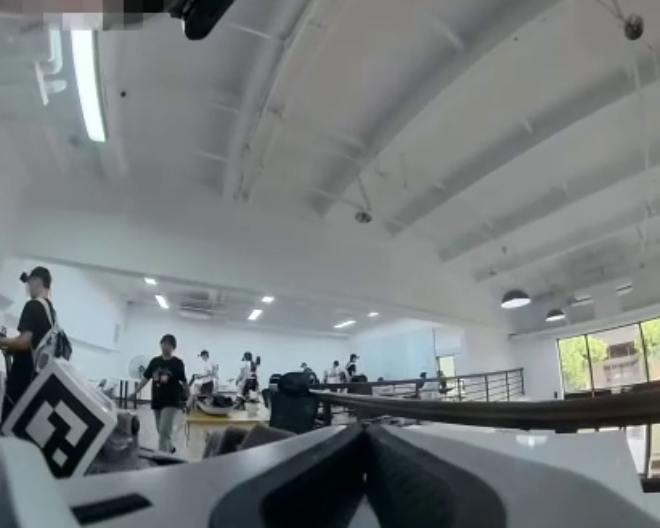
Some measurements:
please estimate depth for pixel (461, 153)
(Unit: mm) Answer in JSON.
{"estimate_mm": 2877}
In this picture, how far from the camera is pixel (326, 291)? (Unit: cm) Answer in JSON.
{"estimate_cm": 372.7}
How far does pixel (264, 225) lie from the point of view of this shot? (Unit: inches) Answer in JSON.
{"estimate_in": 144.0}
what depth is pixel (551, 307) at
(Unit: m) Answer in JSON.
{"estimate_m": 4.469}
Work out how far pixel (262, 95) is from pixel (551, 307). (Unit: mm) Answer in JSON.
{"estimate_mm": 7016}
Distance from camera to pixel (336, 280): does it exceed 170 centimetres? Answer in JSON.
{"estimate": true}
